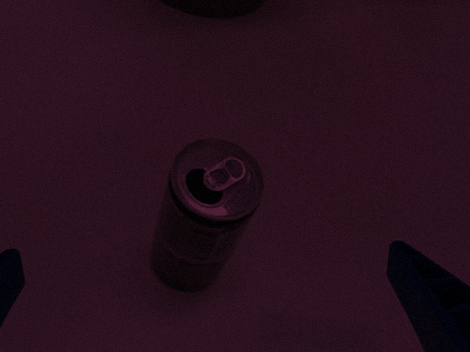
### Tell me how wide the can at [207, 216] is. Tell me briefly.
Something like 4.9 centimetres.

